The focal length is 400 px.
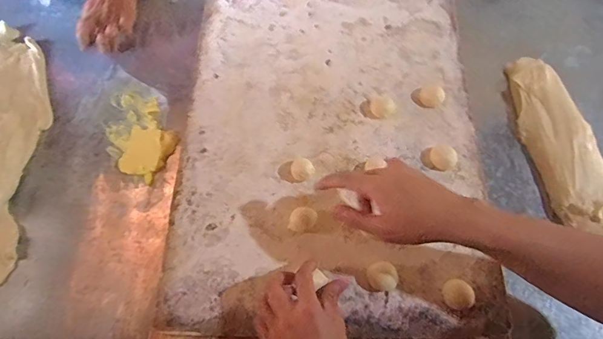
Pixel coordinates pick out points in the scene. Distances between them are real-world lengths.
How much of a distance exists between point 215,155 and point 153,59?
11.31 inches

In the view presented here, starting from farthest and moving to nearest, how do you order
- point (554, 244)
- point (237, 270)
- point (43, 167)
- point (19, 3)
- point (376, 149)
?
point (19, 3), point (43, 167), point (376, 149), point (237, 270), point (554, 244)

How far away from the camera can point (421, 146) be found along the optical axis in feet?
1.86

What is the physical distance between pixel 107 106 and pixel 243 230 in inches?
12.81

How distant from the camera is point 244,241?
520 millimetres

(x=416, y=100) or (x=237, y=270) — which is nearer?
(x=237, y=270)

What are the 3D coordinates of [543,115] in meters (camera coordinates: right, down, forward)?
(0.365, -0.081, 0.605)

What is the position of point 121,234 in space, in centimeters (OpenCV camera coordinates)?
(-26.0, 9.4, 58.0)

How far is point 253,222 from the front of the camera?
52.7 centimetres

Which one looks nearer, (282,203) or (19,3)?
(282,203)

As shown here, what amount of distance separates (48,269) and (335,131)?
451mm

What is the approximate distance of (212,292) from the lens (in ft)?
1.62

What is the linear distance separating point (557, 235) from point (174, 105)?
56.8 centimetres

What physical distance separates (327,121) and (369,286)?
241mm

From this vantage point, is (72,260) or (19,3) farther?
(19,3)

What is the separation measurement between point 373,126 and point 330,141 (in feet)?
0.22

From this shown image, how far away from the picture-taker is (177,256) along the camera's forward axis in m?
0.51

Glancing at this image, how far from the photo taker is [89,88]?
0.69 metres

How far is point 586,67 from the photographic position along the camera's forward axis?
0.66 meters

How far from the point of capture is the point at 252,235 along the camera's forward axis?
1.713 ft

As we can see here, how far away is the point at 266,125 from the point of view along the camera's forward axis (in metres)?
0.59

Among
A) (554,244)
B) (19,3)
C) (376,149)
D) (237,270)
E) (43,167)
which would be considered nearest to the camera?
(554,244)

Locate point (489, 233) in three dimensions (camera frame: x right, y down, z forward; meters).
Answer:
(0.179, 0.061, 0.382)
